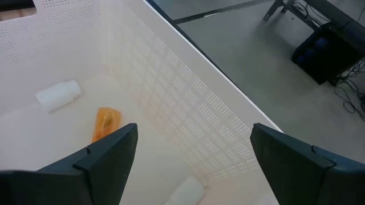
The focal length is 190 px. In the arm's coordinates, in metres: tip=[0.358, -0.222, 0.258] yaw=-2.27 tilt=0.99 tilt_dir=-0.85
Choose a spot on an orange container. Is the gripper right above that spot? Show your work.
Orange container: pixel (105, 123)
Where the gripper would land: (153, 195)
Error right in the picture: about -0.098 m
Error up in the picture: about 0.109 m
Picture right, in the arm's axes = (cos(yaw), sin(yaw)) = (cos(-2.27), sin(-2.27)) = (-0.644, -0.765)
Picture up, in the arm's axes = (-sin(yaw), cos(yaw)) = (0.765, -0.644)
Move = error right * picture right + error up * picture up = -0.098 * (-0.644, -0.765) + 0.109 * (0.765, -0.644) = (0.146, 0.005) m
Goal = tip + move = (0.358, -0.222) + (0.146, 0.005) = (0.504, -0.217) m
Length of the move = sqrt(0.146^2 + 0.005^2) = 0.146 m
Lined up (within 0.02 m)? 0.146 >= 0.02, so no
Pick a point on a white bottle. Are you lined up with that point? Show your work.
White bottle: pixel (58, 93)
Where the gripper would land: (153, 195)
Error right in the picture: about -0.189 m
Error up in the picture: about 0.153 m
Picture right, in the arm's axes = (cos(yaw), sin(yaw)) = (cos(-2.27), sin(-2.27)) = (-0.644, -0.765)
Picture up, in the arm's axes = (-sin(yaw), cos(yaw)) = (0.765, -0.644)
Move = error right * picture right + error up * picture up = -0.189 * (-0.644, -0.765) + 0.153 * (0.765, -0.644) = (0.239, 0.046) m
Goal = tip + move = (0.358, -0.222) + (0.239, 0.046) = (0.597, -0.176) m
Length of the move = sqrt(0.239^2 + 0.046^2) = 0.243 m
Lined up (within 0.02 m)? 0.243 >= 0.02, so no
